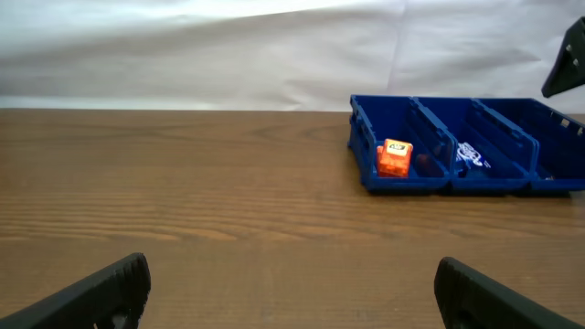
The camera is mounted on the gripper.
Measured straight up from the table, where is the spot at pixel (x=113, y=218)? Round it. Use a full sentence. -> Measured up from the table, the spot at pixel (x=113, y=218) is at 0 inches.
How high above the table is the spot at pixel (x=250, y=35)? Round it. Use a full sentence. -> Measured up from the table, the spot at pixel (x=250, y=35) is at 6 inches.
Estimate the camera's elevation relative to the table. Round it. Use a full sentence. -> The camera is 10 inches above the table.
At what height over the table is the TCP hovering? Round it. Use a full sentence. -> To bring its tips level with the table, the hand must descend 6 inches.
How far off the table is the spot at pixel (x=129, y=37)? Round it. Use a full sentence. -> The spot at pixel (x=129, y=37) is 5 inches above the table.
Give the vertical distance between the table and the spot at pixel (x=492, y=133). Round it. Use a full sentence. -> Measured up from the table, the spot at pixel (x=492, y=133) is at 2 inches.
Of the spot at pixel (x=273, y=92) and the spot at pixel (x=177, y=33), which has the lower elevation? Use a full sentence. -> The one that's lower is the spot at pixel (x=273, y=92).
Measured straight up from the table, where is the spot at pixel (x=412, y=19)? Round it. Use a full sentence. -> The spot at pixel (x=412, y=19) is 7 inches above the table.
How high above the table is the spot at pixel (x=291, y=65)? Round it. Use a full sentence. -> The spot at pixel (x=291, y=65) is 4 inches above the table.
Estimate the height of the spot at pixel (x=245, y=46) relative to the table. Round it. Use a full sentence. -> Measured up from the table, the spot at pixel (x=245, y=46) is at 5 inches.
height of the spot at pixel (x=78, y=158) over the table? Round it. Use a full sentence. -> Relative to the table, the height of the spot at pixel (x=78, y=158) is 0 inches.
